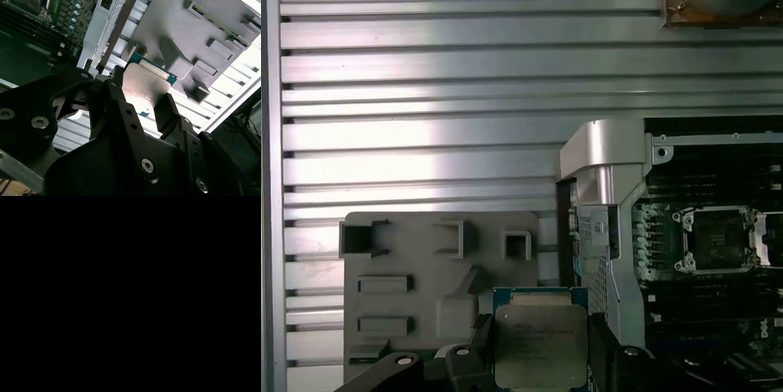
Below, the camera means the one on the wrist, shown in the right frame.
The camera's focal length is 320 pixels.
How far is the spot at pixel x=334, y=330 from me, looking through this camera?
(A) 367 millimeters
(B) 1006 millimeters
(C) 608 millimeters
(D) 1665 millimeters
A
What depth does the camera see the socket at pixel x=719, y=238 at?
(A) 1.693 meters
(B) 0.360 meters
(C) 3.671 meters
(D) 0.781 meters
B
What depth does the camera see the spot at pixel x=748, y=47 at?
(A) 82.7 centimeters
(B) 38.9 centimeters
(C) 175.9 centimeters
B
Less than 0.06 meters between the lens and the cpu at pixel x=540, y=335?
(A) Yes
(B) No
B
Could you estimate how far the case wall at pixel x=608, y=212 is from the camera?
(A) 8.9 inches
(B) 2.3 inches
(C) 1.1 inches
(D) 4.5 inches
A
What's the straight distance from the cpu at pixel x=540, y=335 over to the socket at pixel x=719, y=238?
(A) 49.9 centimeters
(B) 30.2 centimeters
B
